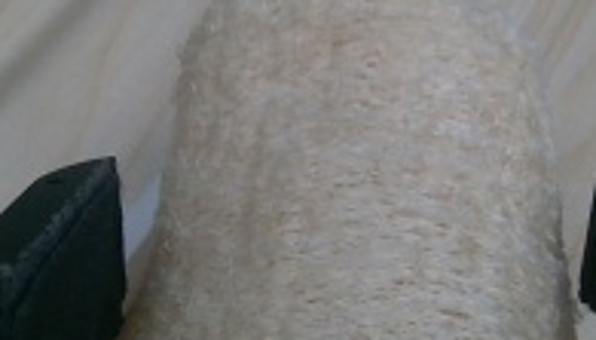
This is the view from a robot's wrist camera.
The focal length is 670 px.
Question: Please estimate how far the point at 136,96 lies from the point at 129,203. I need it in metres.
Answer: My estimate is 0.030 m.

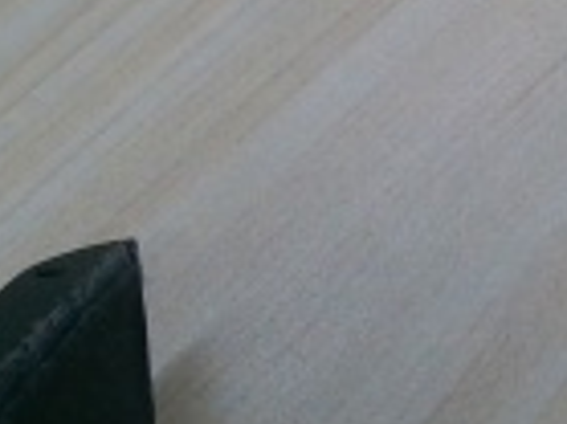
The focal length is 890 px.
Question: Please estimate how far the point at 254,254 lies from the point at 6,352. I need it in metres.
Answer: My estimate is 0.049 m.

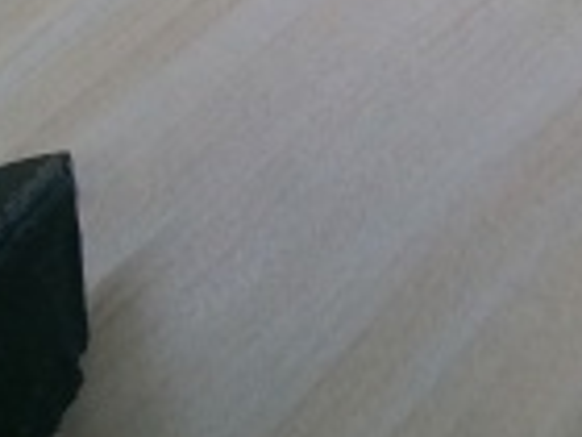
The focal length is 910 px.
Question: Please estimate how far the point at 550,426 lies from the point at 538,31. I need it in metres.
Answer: My estimate is 0.054 m.

